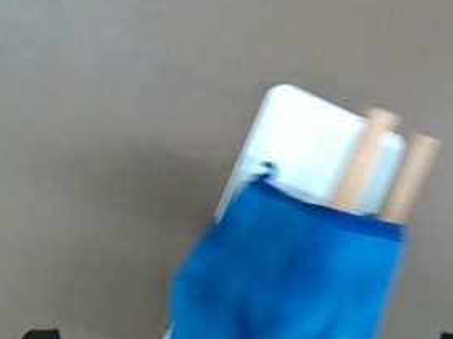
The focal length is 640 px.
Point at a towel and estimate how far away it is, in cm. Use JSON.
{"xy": [279, 292], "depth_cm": 33.7}
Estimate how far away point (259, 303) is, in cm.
33.9
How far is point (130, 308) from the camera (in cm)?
44.1
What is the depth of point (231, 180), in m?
0.447
